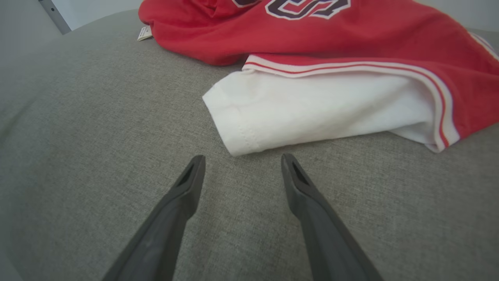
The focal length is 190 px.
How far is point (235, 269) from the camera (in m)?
0.09
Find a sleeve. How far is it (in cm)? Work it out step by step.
Location: (312, 113)
Edge pixels: (210, 113), (435, 108)
Apparent size = sqrt((435 - 210)**2 + (113 - 108)**2) = 225 px
Real size ~ 13.8 cm
Depth = focal length * real size / apparent size = 190 * 13.8 / 225 = 11.7 cm
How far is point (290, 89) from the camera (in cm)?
13.1
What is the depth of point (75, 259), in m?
0.11
